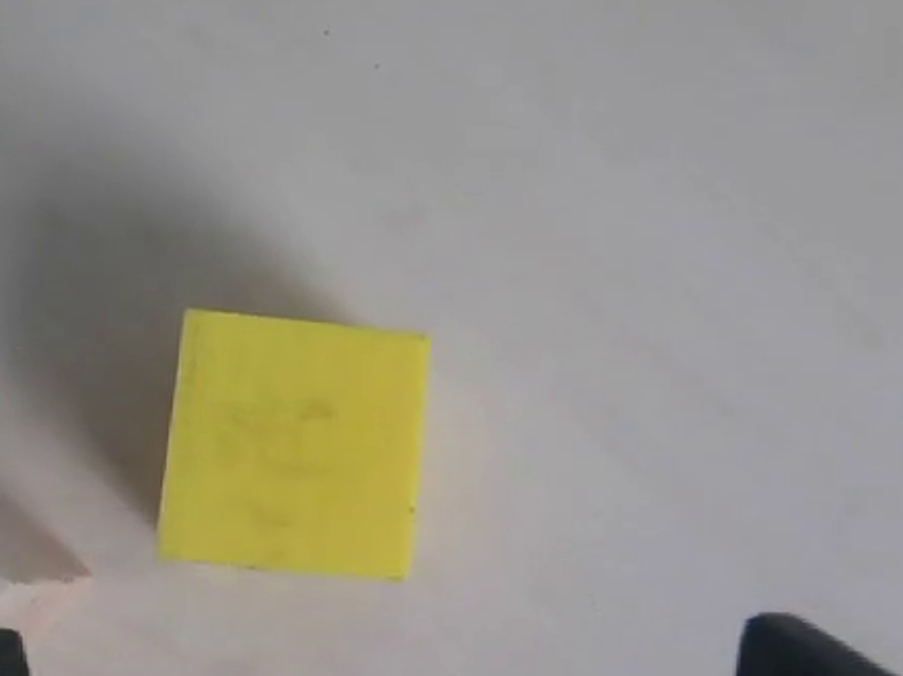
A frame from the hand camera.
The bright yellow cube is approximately 57 mm in width.
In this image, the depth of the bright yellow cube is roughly 230 mm.
